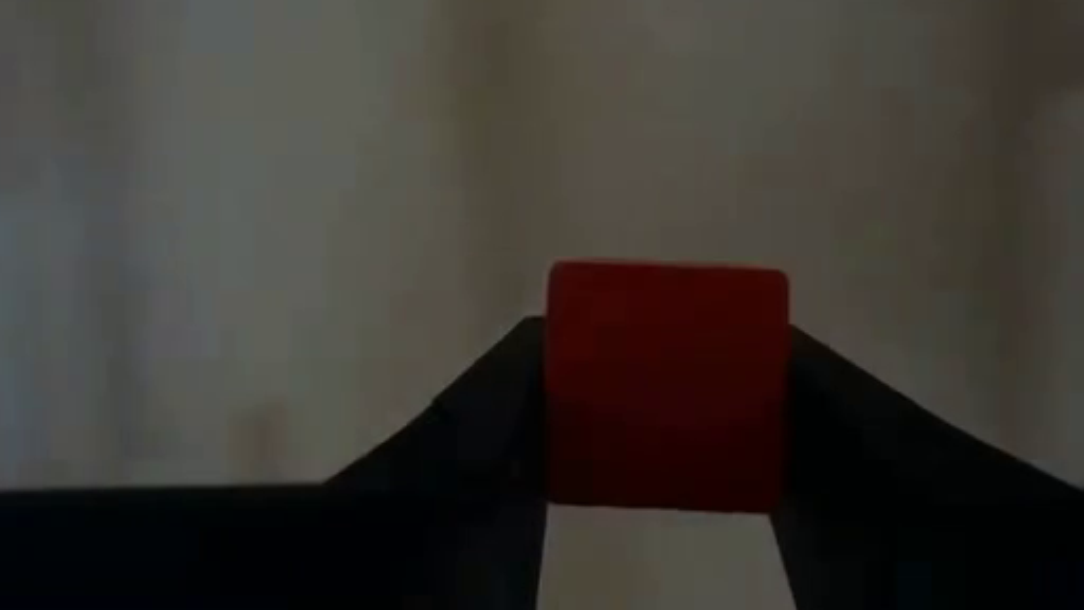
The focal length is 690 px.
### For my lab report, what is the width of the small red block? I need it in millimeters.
29

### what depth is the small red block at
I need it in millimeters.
83

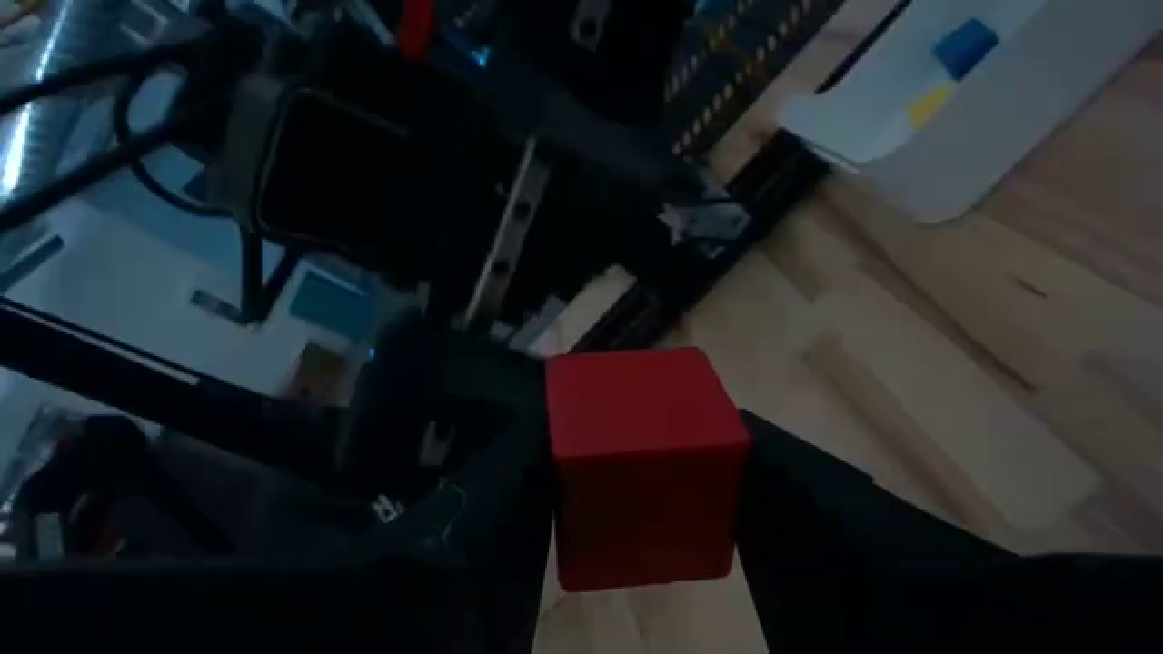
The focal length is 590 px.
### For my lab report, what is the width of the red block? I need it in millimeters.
28

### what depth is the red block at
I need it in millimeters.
89

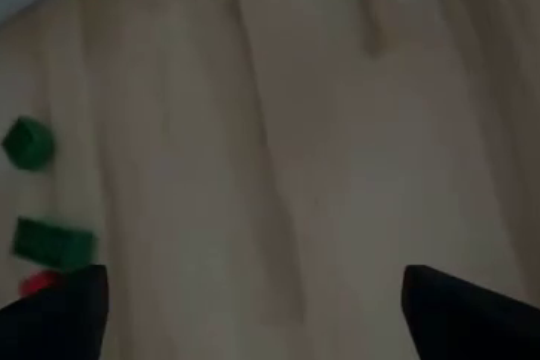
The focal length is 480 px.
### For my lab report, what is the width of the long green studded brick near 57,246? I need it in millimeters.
30

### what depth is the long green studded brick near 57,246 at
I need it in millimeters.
351

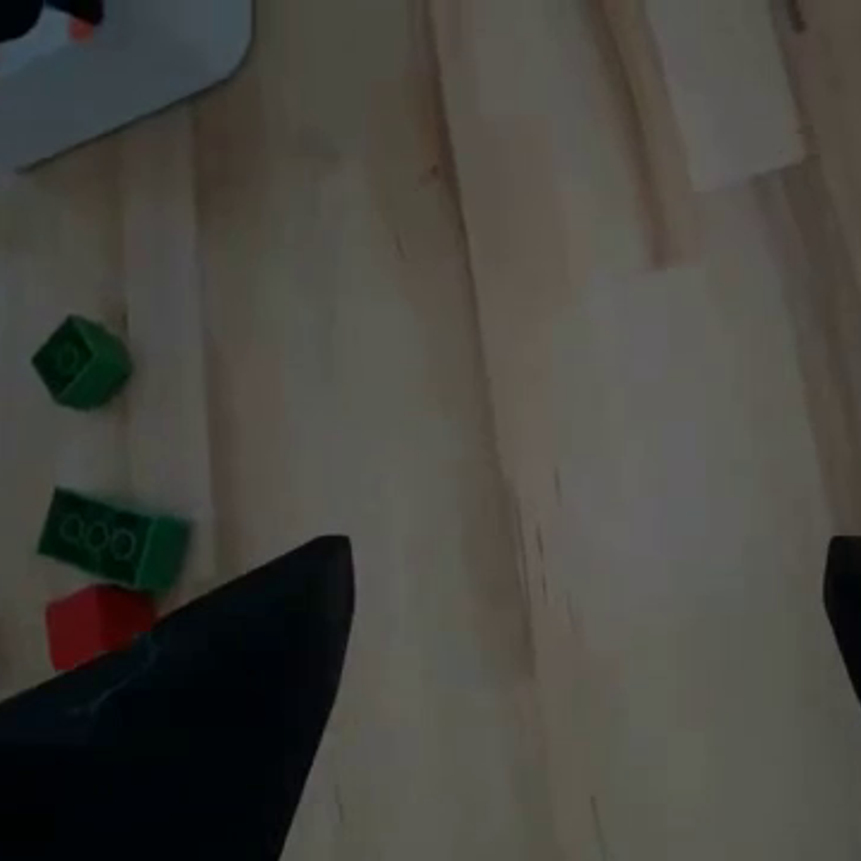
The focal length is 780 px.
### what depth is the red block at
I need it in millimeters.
319

